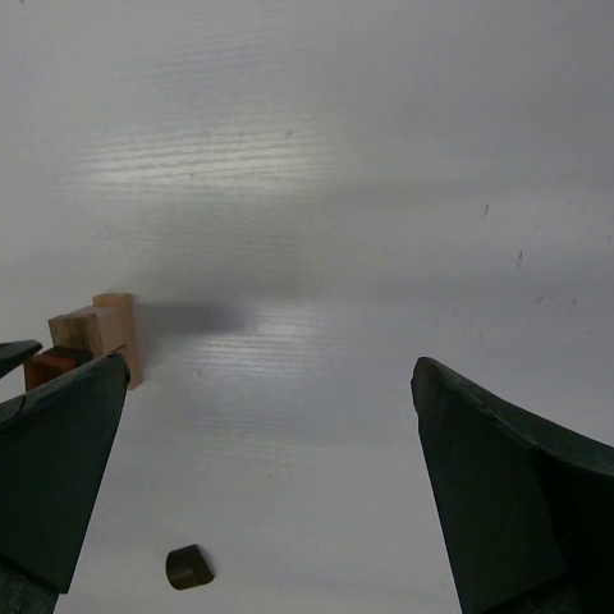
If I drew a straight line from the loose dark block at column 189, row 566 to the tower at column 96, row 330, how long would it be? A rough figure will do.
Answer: Roughly 22 centimetres.
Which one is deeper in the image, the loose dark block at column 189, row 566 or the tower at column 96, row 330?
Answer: The loose dark block.
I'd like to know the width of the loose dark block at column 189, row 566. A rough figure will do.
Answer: Probably around 4 centimetres.
